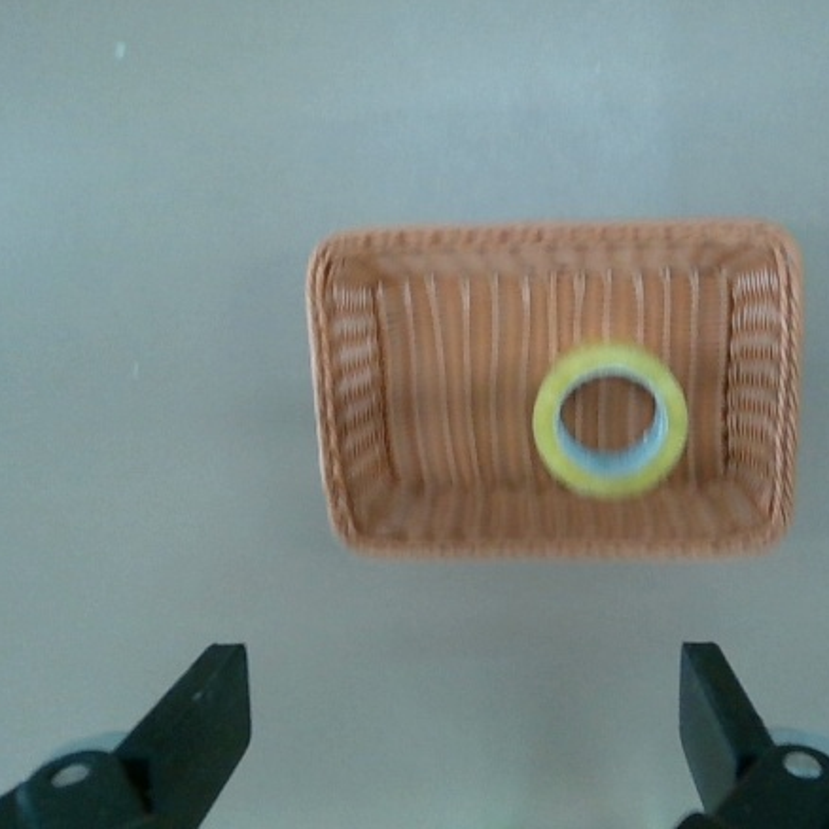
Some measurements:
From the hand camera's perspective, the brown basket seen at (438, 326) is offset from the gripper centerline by 0.070 m up.
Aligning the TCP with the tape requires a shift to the right.
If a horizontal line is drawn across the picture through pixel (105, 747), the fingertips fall above it.
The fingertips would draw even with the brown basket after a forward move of 0.414 m.
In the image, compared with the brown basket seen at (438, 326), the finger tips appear lower.
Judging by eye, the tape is 0.537 m from the camera.
